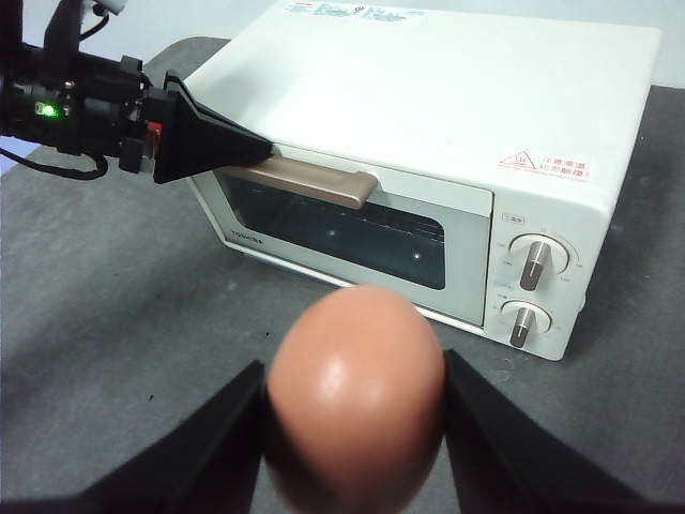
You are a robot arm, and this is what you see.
Prompt: Please report the distance between the lens and the surface at (358, 469).
(A) 90 mm
(B) 167 mm
Response: A

Prompt: Please report the distance between the lens and the surface at (24, 223).
(A) 656 mm
(B) 233 mm
(C) 391 mm
Response: A

Prompt: Please report the distance between the lens and the surface at (243, 231).
(A) 909 mm
(B) 153 mm
(C) 277 mm
(D) 502 mm
Response: D

Prompt: Please report the distance between the lens and the surface at (373, 457).
(A) 186 mm
(B) 90 mm
Response: B

Prompt: Please report the distance between the lens and the surface at (184, 211).
(A) 1319 mm
(B) 625 mm
Response: B

Prompt: Please report the distance between the lens and the surface at (102, 463).
(A) 424 mm
(B) 268 mm
Response: A

